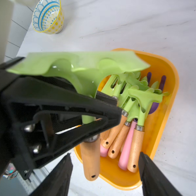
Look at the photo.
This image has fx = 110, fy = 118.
gripper pushed 0.24 metres where it points... still short of the box at (172, 95)? (Y/N)
N.

How do I reposition the tool tip sideways and up or down so it's aimed at the box at (172, 95) (metres)?
0.114 to the right; 0.006 up

